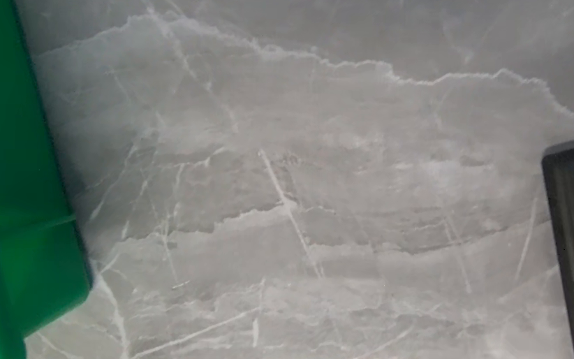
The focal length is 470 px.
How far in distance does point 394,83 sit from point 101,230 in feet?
0.456

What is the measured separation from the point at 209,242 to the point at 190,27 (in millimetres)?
78

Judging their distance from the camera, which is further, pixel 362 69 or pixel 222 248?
pixel 222 248

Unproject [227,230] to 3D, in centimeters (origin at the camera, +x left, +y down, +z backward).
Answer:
(2.3, 2.0, -19.6)

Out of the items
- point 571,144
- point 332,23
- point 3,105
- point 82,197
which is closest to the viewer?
point 571,144

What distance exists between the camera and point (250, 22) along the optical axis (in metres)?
0.183

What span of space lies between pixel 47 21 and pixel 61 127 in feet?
0.129

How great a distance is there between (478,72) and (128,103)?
0.137 meters

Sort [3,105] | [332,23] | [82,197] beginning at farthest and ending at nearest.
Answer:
[82,197] → [3,105] → [332,23]

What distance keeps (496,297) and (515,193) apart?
36 mm

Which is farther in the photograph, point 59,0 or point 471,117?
point 59,0

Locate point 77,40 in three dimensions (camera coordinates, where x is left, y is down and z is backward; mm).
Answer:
(83, -50, -210)

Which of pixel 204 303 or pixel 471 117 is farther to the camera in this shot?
pixel 204 303

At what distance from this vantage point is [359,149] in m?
0.174

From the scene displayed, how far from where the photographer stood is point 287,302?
0.623ft

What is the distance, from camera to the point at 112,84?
20.6 centimetres

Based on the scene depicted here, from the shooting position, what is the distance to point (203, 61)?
0.628 feet

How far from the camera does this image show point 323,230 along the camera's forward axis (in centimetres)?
18.1

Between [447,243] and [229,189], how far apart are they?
0.088m

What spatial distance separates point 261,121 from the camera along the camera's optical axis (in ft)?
0.609

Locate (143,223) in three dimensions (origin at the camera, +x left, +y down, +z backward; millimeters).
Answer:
(60, 19, -209)

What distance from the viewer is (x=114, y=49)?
0.204 meters

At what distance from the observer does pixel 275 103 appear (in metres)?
0.183
